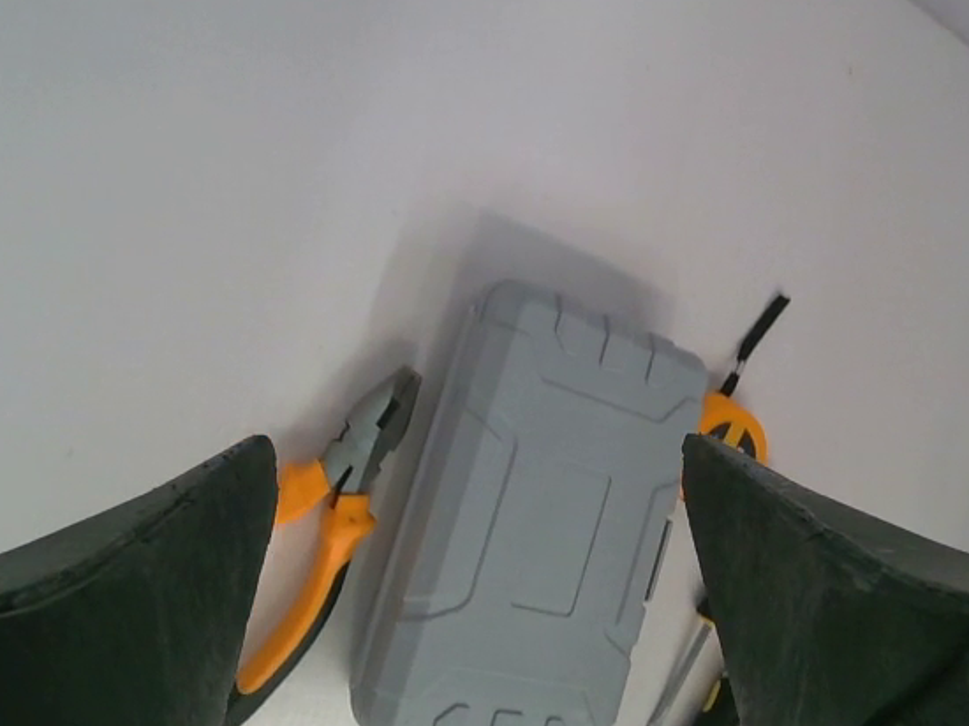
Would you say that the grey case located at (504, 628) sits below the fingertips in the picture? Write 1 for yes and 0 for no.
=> 1
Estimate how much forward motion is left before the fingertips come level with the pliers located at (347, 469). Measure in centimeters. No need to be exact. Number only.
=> 7
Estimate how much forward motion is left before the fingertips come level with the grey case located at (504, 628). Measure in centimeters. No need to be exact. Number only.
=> 2
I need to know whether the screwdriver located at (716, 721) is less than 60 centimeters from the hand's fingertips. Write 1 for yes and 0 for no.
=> 1
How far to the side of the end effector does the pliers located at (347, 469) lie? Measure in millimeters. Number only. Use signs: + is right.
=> -56
